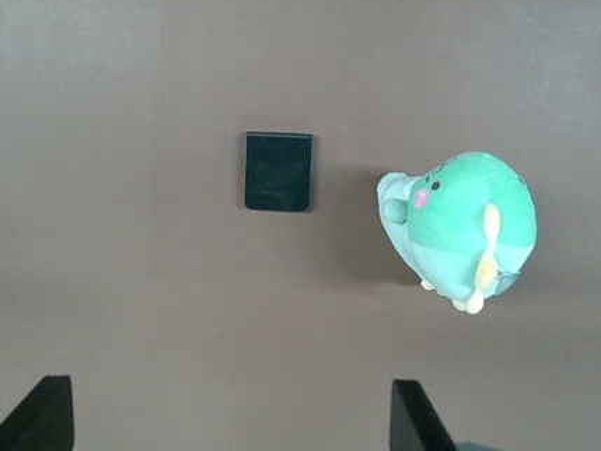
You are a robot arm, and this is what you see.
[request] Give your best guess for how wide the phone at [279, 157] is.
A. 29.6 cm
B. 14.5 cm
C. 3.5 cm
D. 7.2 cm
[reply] D.
